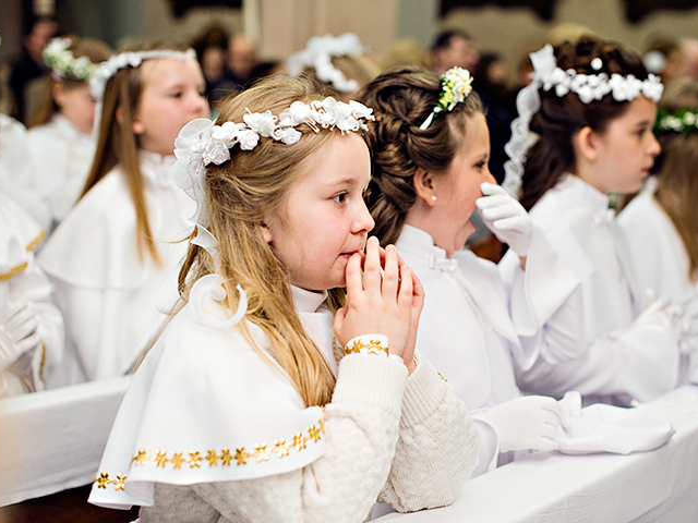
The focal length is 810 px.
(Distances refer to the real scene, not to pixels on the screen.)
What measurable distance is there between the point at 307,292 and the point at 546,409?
2.54 feet

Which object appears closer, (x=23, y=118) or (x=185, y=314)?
(x=185, y=314)

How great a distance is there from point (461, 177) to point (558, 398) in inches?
39.5

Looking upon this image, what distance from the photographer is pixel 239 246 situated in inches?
67.1

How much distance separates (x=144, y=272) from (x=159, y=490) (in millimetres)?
1653

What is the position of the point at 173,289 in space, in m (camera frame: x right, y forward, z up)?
(-0.43, 1.99, -0.07)

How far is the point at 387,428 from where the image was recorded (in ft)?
5.01

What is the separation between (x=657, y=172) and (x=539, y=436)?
93.8 inches

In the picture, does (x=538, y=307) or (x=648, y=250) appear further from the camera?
(x=648, y=250)

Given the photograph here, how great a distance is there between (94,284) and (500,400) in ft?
5.55

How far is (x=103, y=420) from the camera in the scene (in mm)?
2455

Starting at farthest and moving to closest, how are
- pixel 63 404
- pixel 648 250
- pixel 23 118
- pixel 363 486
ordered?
pixel 23 118 > pixel 648 250 > pixel 63 404 > pixel 363 486

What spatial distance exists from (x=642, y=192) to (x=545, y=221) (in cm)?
158

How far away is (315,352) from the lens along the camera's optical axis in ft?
5.59

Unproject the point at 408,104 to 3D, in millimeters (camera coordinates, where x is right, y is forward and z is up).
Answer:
(169, 2291, 448)

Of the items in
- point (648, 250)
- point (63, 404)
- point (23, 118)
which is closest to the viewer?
point (63, 404)

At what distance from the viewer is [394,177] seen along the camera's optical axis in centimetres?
225

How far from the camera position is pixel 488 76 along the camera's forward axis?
7.66 metres

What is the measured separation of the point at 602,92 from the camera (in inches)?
120

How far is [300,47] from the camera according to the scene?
621 cm

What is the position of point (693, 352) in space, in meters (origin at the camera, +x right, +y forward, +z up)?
(1.35, 3.15, -0.36)

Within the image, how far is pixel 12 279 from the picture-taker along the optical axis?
8.95 feet

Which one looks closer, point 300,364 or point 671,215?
point 300,364
